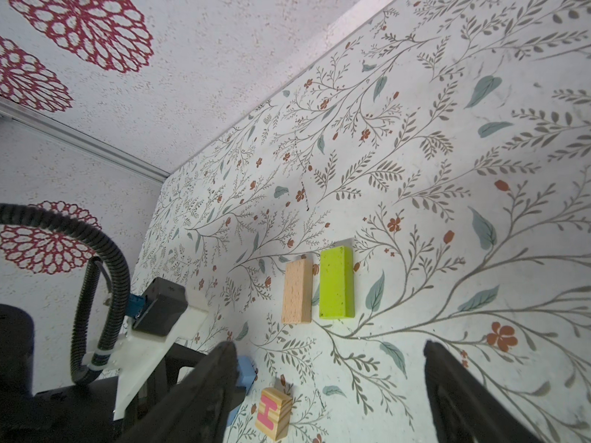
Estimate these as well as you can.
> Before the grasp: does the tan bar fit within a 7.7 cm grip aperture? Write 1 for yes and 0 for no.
1
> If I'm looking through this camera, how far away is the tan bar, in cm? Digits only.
25.2
